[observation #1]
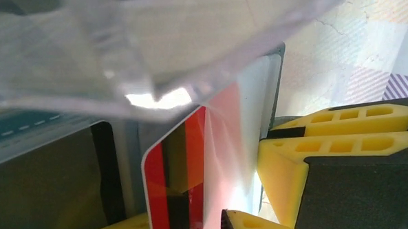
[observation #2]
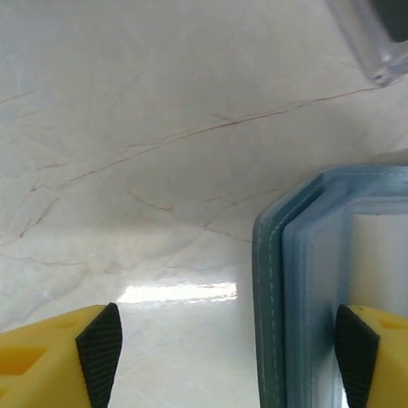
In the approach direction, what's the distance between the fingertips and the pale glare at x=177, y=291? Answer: roughly 4.1cm
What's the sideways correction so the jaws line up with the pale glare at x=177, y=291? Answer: 1.9cm to the left
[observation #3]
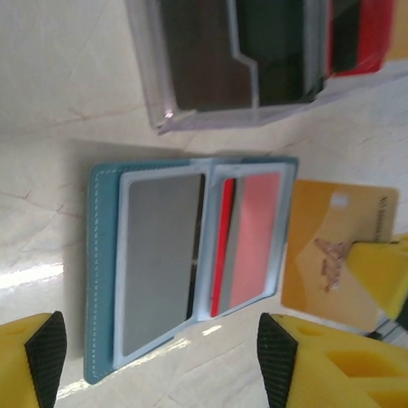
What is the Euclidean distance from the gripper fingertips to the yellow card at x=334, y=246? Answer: roughly 14.7cm
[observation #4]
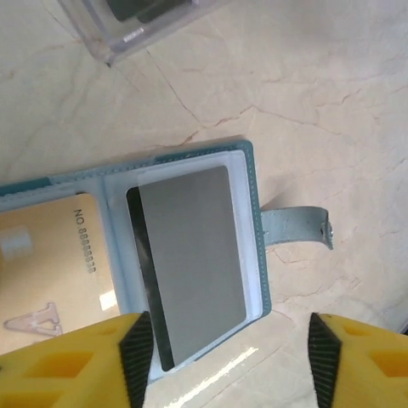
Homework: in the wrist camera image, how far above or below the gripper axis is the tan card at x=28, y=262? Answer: 0.6cm up
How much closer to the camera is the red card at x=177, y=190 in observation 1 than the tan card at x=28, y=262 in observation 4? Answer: 3.5cm
